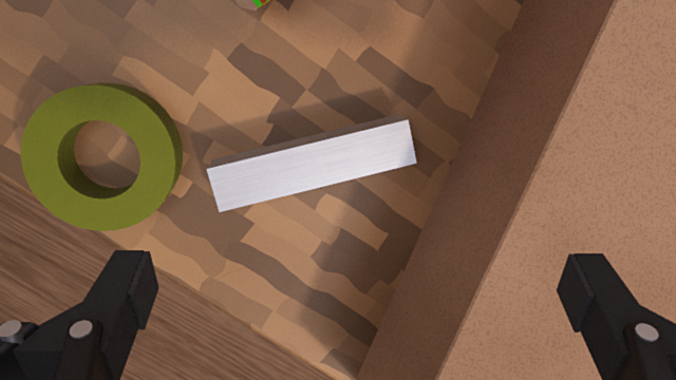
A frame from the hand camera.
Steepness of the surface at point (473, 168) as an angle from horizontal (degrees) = 90
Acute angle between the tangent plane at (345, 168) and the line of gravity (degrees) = 90
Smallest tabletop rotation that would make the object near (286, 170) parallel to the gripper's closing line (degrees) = 14
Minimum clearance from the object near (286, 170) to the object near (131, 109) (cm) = 1.3
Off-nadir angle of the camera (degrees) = 15
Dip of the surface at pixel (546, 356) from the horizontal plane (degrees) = 0
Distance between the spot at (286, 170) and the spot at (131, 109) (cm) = 6.6
